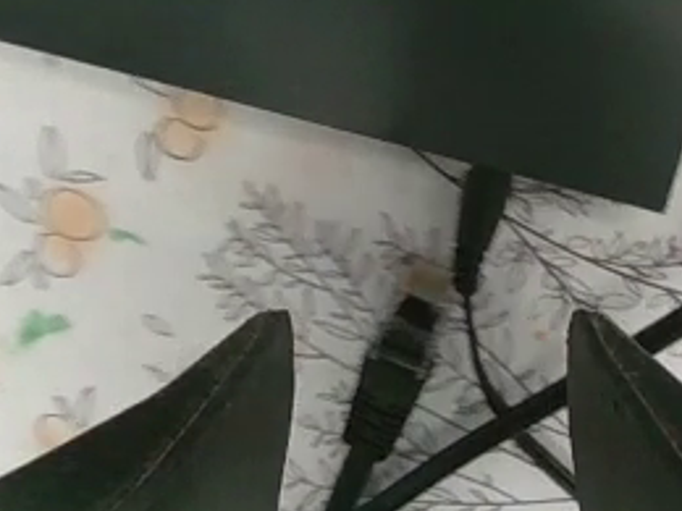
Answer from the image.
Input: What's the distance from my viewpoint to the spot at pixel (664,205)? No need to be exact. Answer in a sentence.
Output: Judging by eye, the spot at pixel (664,205) is 7in from the camera.
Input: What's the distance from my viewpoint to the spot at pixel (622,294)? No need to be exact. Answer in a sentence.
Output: Judging by eye, the spot at pixel (622,294) is 8in from the camera.
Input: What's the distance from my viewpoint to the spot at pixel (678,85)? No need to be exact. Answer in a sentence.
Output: Judging by eye, the spot at pixel (678,85) is 6in from the camera.
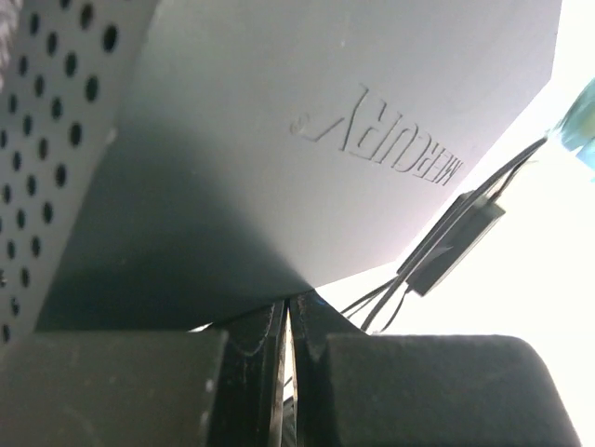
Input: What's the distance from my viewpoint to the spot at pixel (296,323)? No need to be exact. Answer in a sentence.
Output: Judging by eye, the spot at pixel (296,323) is 3in from the camera.
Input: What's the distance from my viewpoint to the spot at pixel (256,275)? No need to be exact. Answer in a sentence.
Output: Judging by eye, the spot at pixel (256,275) is 3in from the camera.
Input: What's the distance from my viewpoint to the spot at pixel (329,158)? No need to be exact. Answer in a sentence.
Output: Judging by eye, the spot at pixel (329,158) is 3in from the camera.
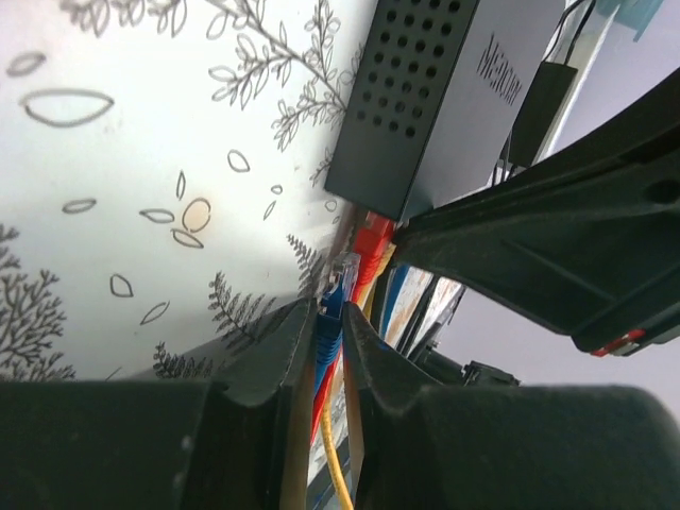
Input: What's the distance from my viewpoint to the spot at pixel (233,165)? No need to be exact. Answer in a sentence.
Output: Judging by eye, the spot at pixel (233,165) is 3in from the camera.
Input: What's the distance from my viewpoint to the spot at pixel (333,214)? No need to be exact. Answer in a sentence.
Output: Judging by eye, the spot at pixel (333,214) is 5in from the camera.
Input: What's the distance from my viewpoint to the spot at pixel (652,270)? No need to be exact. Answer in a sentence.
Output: Judging by eye, the spot at pixel (652,270) is 5in from the camera.
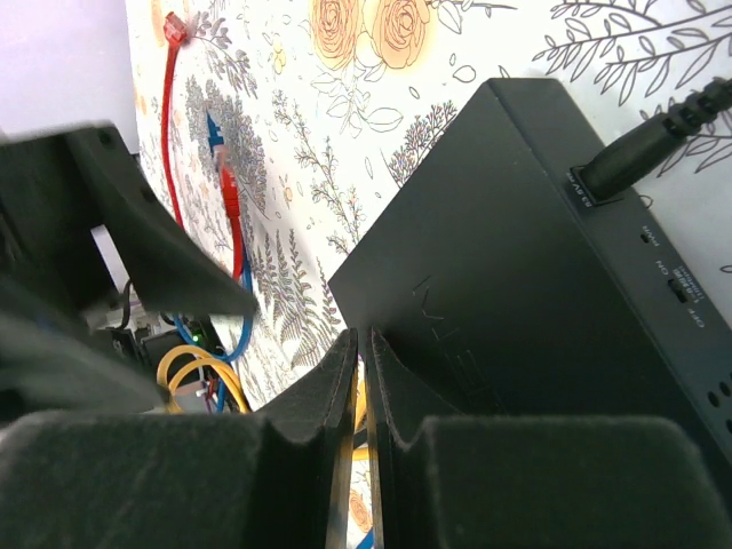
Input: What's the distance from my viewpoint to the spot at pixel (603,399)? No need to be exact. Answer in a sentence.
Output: Judging by eye, the spot at pixel (603,399) is 3in from the camera.
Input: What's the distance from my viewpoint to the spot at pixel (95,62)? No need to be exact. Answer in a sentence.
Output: Judging by eye, the spot at pixel (95,62) is 19in from the camera.
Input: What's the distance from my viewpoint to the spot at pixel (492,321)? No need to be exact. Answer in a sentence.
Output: Judging by eye, the spot at pixel (492,321) is 4in from the camera.
